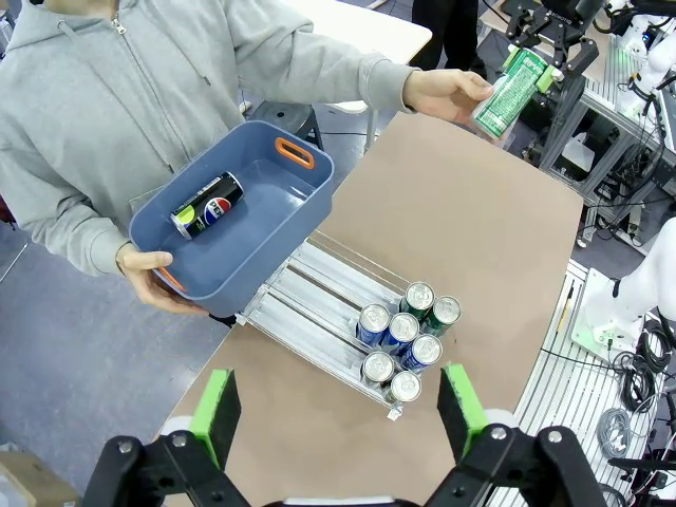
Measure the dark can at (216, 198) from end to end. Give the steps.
Physical size ≈ 11.7 cm
Edges: (178, 229), (238, 181)
Size in the image = √((238 - 178)² + (229 - 181)²) = 77 px
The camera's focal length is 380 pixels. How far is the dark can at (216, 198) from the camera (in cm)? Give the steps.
Distance = focal length · physical size / size in the image = 380 · 11.7 / 77 = 57.7 cm
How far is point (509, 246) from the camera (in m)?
0.857
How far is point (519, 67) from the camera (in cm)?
41.4
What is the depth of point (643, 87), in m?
1.168
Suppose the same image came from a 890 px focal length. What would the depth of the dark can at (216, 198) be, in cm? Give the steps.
Distance = focal length · physical size / size in the image = 890 · 11.7 / 77 = 135.2 cm
